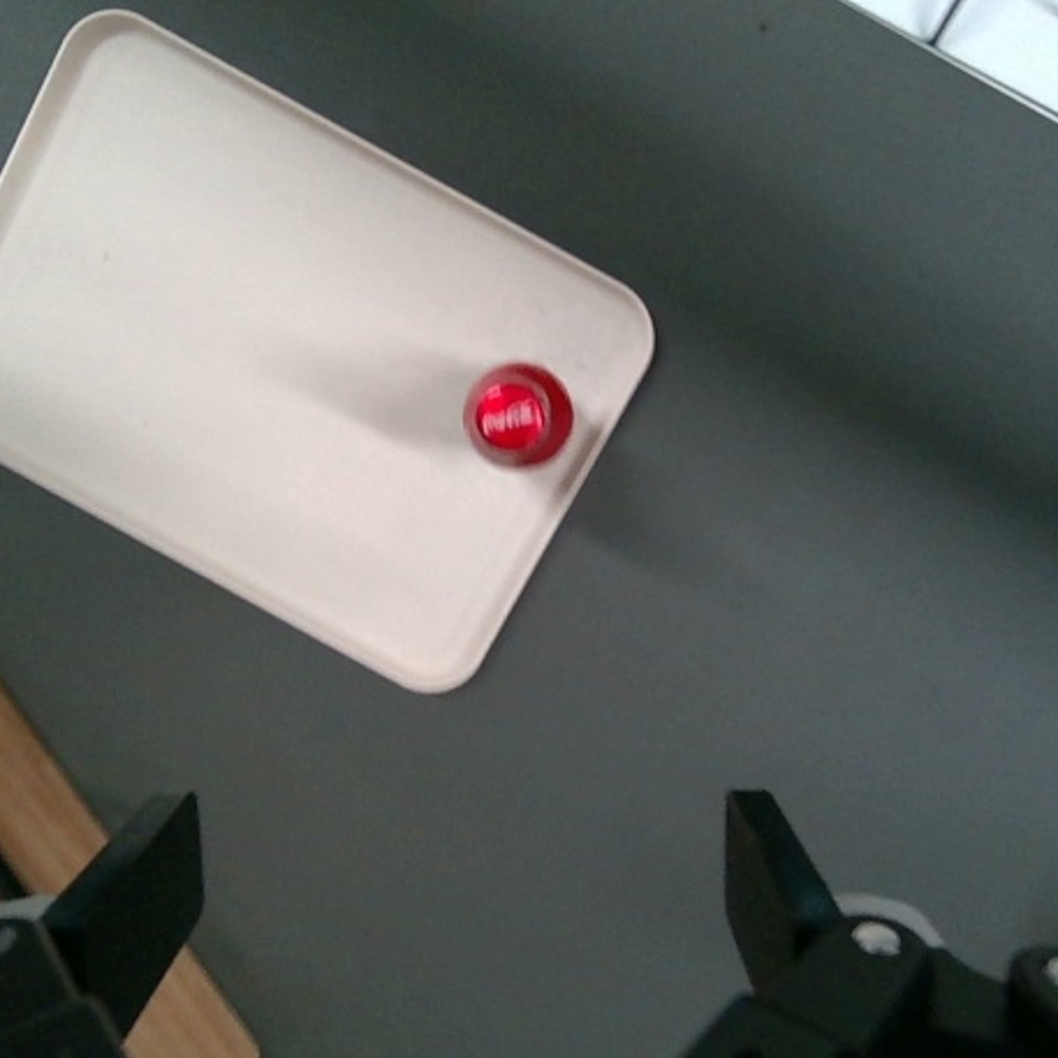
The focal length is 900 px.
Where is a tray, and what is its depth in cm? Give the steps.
Location: (216, 322)
Edge pixels: (162, 552), (383, 153)
Apparent size = sqrt((383 - 162)^2 + (552 - 153)^2) = 456 px
True size ≈ 27.0 cm
Depth = focal length * true size / apparent size = 900 * 27.0 / 456 = 53.3 cm
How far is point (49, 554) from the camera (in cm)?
54.2
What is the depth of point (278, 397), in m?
0.527
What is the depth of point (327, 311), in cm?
52.1
